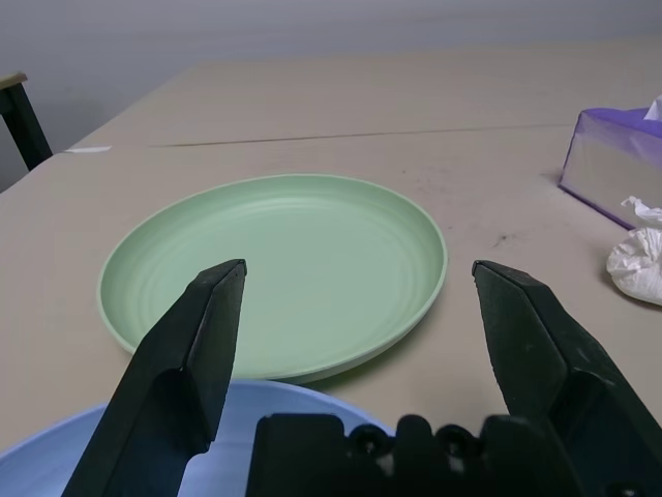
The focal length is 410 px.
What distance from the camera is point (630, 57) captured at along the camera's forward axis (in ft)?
2.47

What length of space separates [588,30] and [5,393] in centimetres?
132.1

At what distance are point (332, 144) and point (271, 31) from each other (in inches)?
31.81

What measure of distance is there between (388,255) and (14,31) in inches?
60.41

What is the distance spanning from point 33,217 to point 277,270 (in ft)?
0.80

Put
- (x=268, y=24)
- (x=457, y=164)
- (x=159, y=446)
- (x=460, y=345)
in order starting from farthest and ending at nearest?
(x=268, y=24) > (x=457, y=164) > (x=460, y=345) > (x=159, y=446)

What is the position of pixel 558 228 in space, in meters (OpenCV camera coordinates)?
(0.159, -0.015, 0.285)

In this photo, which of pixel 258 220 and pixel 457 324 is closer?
pixel 457 324

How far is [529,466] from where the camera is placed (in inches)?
2.26

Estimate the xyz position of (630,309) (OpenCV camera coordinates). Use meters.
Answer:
(0.160, 0.032, 0.215)

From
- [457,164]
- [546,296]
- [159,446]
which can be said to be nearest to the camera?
[159,446]

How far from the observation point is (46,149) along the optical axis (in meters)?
1.14

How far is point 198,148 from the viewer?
1.568ft

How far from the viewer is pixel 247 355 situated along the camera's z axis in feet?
0.65

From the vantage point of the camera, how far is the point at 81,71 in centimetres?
127.1

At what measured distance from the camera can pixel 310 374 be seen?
0.552 feet

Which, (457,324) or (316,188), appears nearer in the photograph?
(457,324)

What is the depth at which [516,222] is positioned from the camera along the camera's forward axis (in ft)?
0.97

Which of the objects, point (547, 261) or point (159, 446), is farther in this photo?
point (547, 261)

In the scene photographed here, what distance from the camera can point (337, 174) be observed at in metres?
0.39

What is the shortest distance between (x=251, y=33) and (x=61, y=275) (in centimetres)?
103.7

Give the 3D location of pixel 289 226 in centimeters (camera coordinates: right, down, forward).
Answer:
(-3.1, -1.7, 29.9)

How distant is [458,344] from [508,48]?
0.94 meters
